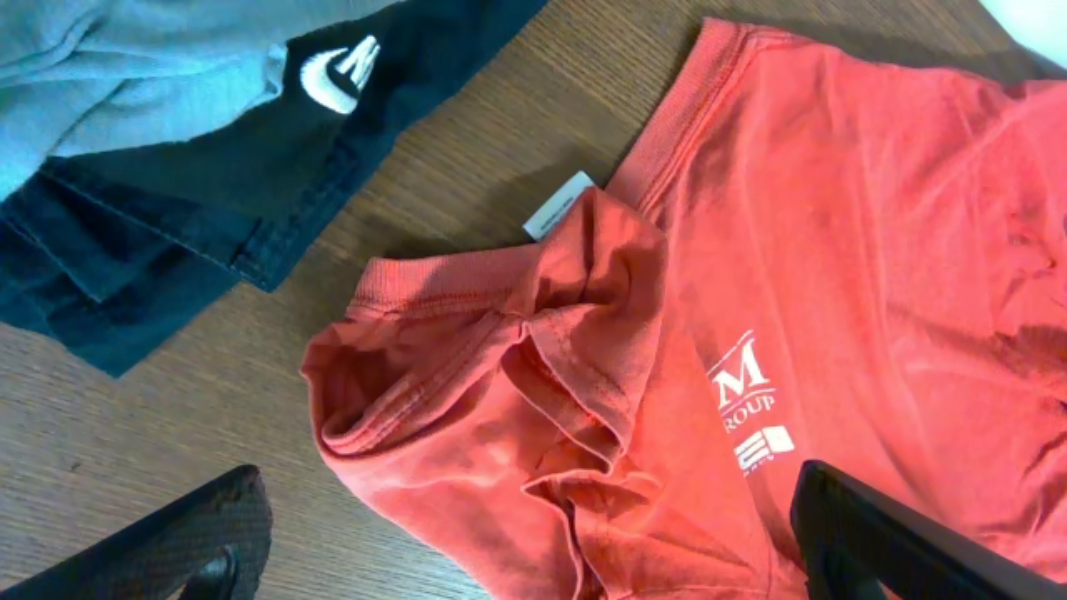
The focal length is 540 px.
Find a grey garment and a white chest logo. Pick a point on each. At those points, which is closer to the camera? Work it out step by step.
Grey garment: pixel (130, 74), depth: about 11.3 cm
White chest logo: pixel (327, 94), depth: about 14.6 cm
Compare the depths: 11.3 < 14.6
Closer to the camera: grey garment
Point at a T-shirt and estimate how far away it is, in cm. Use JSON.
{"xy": [779, 307], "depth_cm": 25.3}
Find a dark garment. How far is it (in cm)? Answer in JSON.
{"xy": [124, 255], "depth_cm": 15.5}
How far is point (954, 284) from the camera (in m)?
0.29
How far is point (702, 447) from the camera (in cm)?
23.9
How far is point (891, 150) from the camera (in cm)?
25.0
